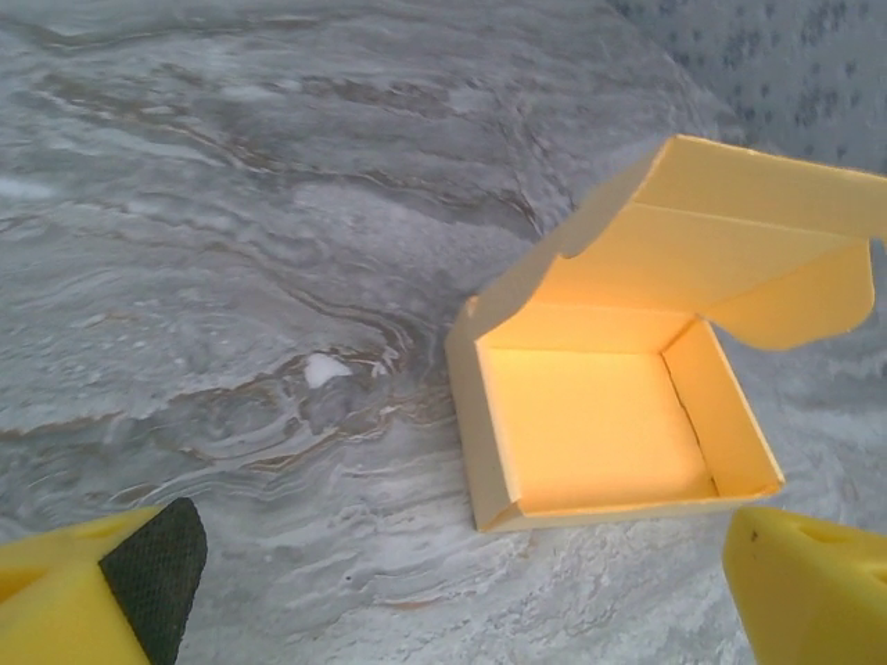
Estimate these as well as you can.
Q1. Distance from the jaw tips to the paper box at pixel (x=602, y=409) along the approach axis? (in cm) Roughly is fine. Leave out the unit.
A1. 19

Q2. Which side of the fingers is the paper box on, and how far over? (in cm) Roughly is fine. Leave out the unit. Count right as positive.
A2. +8

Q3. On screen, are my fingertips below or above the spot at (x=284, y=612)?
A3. above

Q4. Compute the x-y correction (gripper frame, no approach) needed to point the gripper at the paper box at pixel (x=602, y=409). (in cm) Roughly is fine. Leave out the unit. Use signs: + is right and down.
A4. +8, +10

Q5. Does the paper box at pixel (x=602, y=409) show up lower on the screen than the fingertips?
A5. no

